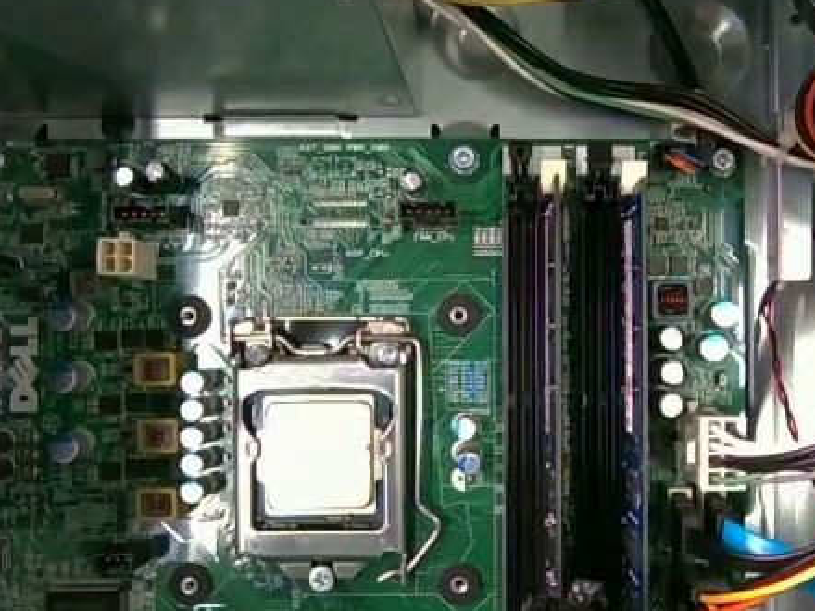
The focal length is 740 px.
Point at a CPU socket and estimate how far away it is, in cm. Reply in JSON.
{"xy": [325, 386], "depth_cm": 20.0}
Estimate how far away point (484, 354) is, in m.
0.21
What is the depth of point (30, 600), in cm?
20.3
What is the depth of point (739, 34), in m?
0.22
